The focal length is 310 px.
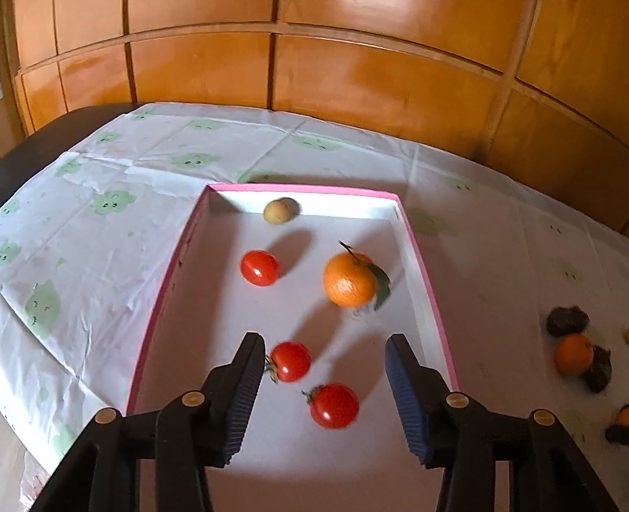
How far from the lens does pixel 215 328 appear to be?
201 millimetres

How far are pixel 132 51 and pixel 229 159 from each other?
18.53 inches

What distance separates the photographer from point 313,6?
36.0 centimetres

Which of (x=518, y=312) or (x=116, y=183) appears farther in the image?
(x=116, y=183)

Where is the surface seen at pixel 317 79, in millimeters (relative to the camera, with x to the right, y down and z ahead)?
(3, -292, 447)

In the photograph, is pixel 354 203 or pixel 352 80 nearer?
pixel 354 203

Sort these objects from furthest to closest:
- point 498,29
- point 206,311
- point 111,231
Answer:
point 498,29, point 111,231, point 206,311

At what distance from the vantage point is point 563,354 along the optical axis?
0.19 m

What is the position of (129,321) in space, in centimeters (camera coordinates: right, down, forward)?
(-14.1, 4.9, 19.9)

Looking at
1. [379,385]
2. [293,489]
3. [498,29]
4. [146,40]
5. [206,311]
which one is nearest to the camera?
[293,489]

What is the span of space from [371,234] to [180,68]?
53.1cm

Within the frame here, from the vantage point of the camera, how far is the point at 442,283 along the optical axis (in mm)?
252

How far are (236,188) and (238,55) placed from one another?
1.141ft

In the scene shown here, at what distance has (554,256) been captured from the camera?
0.996ft

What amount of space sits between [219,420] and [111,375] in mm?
159

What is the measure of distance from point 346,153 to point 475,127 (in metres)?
0.23

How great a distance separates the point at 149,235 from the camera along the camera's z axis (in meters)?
0.27

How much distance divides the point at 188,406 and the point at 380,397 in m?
0.14

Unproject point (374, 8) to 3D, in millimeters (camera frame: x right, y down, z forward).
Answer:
(84, -367, 337)

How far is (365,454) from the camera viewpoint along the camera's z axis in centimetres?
15.1

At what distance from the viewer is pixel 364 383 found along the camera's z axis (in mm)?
183

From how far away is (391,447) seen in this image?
6.07 inches

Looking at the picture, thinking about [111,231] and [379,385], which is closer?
[379,385]
